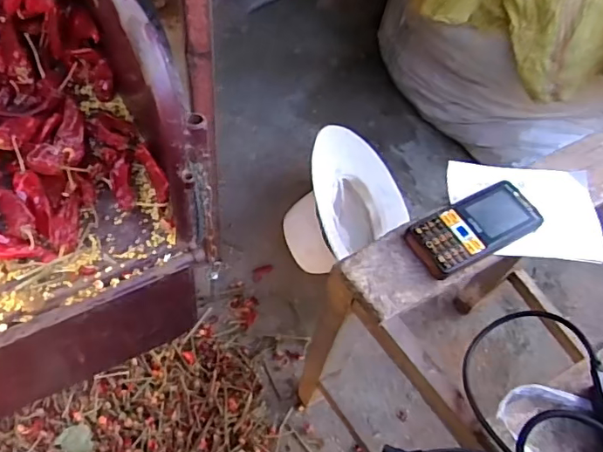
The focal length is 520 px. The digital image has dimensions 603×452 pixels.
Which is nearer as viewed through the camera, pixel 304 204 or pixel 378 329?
pixel 378 329

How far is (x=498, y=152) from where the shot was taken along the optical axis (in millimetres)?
1086

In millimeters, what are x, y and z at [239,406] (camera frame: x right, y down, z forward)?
(-98, 281, 785)

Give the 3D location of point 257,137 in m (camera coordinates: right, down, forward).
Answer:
(-0.100, -0.191, 1.136)

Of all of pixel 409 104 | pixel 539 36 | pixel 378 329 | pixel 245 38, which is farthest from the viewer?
pixel 245 38

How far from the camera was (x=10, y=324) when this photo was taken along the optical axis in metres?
0.463

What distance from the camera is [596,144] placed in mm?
604

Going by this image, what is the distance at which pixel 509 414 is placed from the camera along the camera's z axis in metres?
0.425

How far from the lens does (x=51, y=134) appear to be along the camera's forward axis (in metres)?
0.552

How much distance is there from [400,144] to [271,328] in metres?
0.513

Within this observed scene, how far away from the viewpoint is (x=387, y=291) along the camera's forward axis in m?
0.481

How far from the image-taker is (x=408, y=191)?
112.2 cm

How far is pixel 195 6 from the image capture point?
1.735ft

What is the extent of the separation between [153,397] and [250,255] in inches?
13.52

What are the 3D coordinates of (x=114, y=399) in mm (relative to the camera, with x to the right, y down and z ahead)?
(-268, 249, 705)

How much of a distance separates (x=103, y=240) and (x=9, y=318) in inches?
4.60

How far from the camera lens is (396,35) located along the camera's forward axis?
3.665 feet

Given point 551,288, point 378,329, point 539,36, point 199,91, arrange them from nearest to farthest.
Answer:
1. point 378,329
2. point 199,91
3. point 539,36
4. point 551,288

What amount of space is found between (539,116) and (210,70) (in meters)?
0.724

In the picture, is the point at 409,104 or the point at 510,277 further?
the point at 409,104

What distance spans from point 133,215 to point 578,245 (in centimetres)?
45.9

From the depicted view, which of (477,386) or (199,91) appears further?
(477,386)

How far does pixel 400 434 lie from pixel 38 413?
1.791 feet
